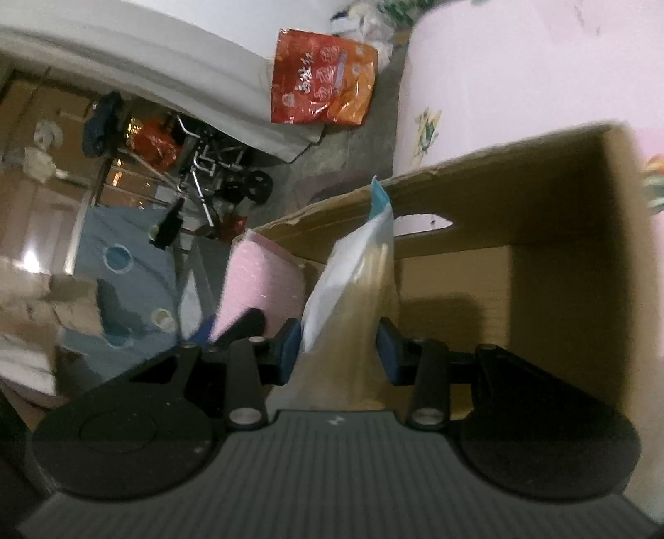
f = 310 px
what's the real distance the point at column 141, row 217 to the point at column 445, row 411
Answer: They're about 2.70 metres apart.
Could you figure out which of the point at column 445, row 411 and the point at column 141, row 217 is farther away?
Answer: The point at column 141, row 217 sits farther back.
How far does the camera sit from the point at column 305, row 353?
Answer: Close to 0.12 metres.
